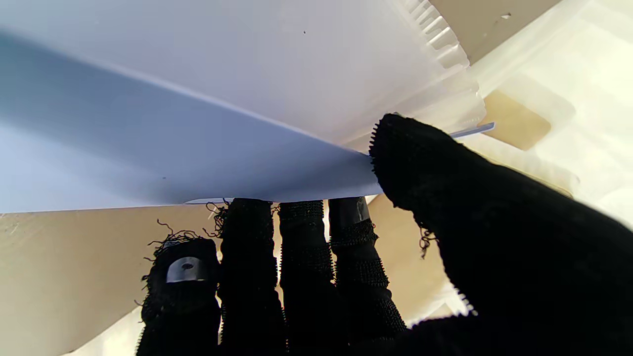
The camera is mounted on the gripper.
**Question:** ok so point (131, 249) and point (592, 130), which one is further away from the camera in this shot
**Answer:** point (592, 130)

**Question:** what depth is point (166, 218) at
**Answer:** 13.8 inches

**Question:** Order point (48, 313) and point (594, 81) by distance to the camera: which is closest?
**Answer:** point (48, 313)

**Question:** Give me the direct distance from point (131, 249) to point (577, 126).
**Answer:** 27.8 inches

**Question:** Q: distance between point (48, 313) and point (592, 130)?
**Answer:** 34.4 inches

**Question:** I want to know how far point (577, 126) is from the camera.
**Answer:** 17.1 inches

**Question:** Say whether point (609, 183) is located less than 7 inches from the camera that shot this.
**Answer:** no

